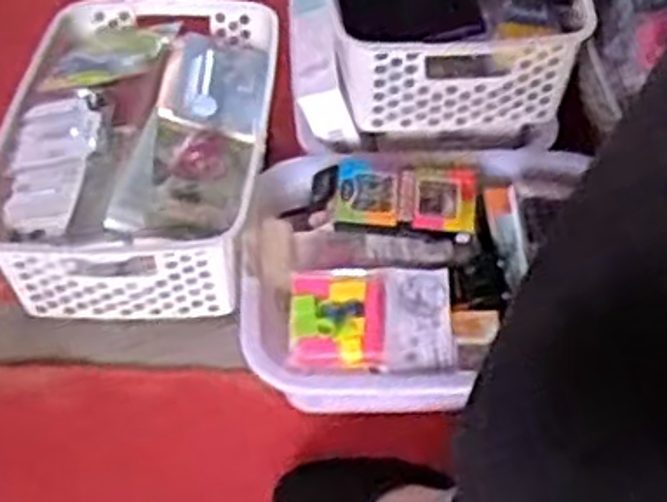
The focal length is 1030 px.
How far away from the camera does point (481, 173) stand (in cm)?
78.0

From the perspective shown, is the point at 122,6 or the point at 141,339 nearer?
the point at 141,339

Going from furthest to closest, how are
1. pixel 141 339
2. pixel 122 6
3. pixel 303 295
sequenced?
pixel 122 6
pixel 141 339
pixel 303 295

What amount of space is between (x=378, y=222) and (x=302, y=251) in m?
0.059

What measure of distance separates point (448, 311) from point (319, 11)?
11.91 inches

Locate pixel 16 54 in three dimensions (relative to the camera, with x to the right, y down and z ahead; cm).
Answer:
(-32.5, -20.2, 107.5)

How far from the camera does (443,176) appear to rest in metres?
0.775

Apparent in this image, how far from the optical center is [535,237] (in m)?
0.737

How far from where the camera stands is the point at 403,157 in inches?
31.32

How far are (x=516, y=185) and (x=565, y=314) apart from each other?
34.8 cm

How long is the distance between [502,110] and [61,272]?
1.115 ft

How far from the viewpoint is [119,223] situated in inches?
29.02

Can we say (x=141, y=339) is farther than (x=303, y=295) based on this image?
Yes

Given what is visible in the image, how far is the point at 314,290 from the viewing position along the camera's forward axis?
2.305 feet

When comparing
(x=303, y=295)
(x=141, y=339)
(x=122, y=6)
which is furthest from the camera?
(x=122, y=6)

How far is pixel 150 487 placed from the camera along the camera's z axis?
0.710 m

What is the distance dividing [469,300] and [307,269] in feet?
0.376

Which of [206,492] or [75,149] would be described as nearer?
[206,492]

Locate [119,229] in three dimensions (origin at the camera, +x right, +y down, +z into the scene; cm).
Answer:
(-15.0, -1.6, 73.7)

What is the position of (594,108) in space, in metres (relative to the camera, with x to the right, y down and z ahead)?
(0.219, -0.119, 0.848)

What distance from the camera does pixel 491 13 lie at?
74.6 cm

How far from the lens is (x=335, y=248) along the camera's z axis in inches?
28.93

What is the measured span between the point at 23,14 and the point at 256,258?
52.9cm
